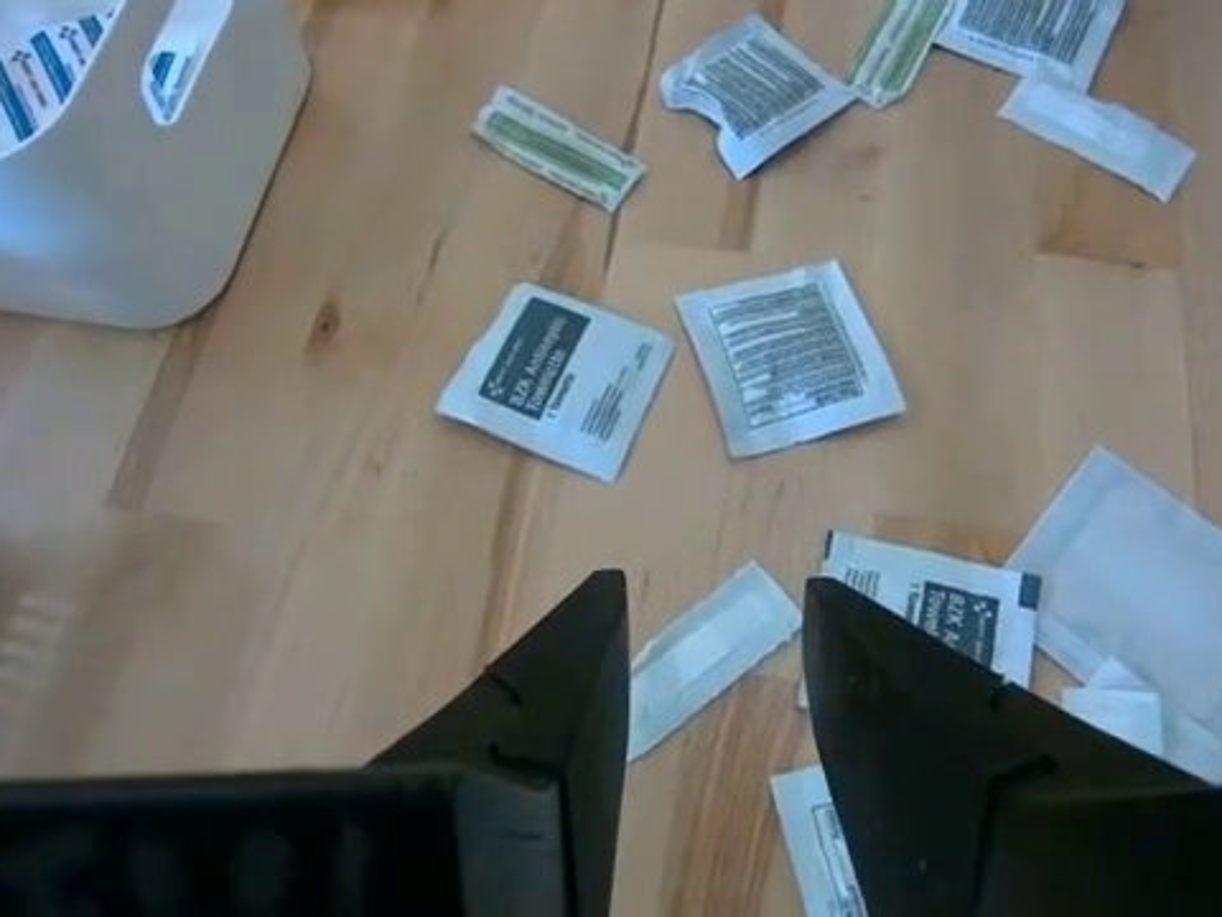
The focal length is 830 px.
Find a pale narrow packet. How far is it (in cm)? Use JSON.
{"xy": [703, 653], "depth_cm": 21.4}
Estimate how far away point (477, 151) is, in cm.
27.7
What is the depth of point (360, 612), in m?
0.222
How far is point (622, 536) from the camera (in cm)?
22.7
